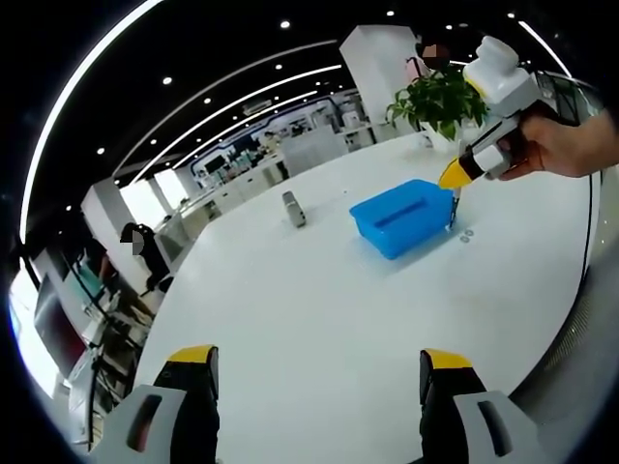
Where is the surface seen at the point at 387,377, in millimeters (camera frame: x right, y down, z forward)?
(66, 126, 169)

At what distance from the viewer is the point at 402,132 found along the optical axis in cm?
261.6

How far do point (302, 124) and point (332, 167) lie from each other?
4724 millimetres

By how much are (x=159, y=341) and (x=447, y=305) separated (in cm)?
59.1

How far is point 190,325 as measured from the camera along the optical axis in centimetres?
35.9

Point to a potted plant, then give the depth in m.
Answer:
[440,101], 0.406 m

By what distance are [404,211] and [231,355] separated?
40.6 centimetres

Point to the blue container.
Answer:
[405, 217]

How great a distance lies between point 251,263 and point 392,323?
1.143 ft

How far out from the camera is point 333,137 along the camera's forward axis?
1591 mm

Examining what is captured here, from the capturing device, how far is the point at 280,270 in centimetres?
39.3

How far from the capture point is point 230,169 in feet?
15.440

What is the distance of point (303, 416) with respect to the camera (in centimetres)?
16.2

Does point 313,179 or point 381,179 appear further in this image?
point 313,179

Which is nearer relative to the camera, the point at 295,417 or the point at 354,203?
the point at 295,417

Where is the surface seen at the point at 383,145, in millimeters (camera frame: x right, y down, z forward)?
(339, -576, 964)

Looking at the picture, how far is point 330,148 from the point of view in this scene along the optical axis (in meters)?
1.599

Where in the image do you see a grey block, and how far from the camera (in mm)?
[292, 209], 478 mm

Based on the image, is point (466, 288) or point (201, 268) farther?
point (201, 268)

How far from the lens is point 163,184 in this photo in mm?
4165
